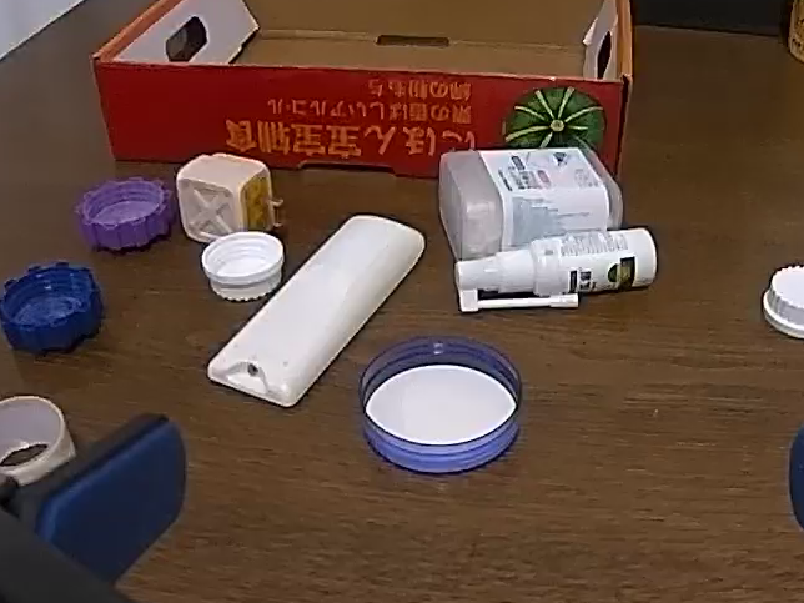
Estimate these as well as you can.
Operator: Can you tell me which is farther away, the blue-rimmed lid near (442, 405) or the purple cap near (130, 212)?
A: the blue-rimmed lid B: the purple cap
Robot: B: the purple cap
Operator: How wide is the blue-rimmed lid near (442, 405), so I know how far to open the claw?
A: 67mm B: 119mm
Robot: A: 67mm
